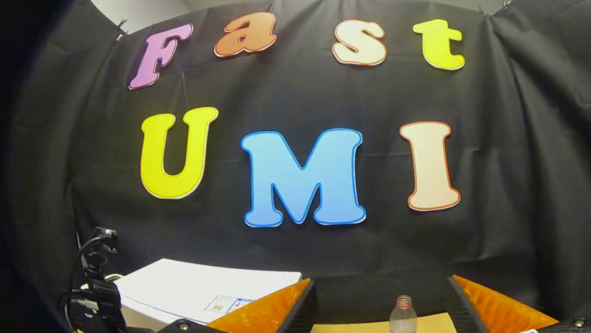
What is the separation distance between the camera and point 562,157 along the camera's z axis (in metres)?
0.401

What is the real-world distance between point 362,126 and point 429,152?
220 millimetres

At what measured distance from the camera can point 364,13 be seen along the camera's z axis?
76.2cm

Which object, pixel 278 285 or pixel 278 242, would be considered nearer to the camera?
pixel 278 285

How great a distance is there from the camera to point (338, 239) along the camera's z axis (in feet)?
2.204

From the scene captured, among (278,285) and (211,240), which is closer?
(278,285)

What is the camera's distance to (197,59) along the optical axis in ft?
2.588

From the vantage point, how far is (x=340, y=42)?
0.750 metres

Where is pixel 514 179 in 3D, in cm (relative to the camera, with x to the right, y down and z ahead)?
(65.8, 3.9, 54.7)

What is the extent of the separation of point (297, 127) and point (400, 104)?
1.073 ft

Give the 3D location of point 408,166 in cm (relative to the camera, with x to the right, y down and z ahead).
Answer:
(32.5, 0.0, 67.2)

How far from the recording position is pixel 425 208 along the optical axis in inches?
25.22

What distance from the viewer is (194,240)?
2.359 feet

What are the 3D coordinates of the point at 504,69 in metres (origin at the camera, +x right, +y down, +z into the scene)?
(0.703, -0.426, 0.597)

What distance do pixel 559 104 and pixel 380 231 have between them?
0.729 metres

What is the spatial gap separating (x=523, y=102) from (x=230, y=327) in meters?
0.949

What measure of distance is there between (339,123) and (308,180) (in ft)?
0.680

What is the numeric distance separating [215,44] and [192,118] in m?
0.324

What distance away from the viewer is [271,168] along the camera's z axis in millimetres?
723

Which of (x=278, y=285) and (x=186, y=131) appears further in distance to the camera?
(x=186, y=131)

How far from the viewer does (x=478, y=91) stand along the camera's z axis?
25.40 inches
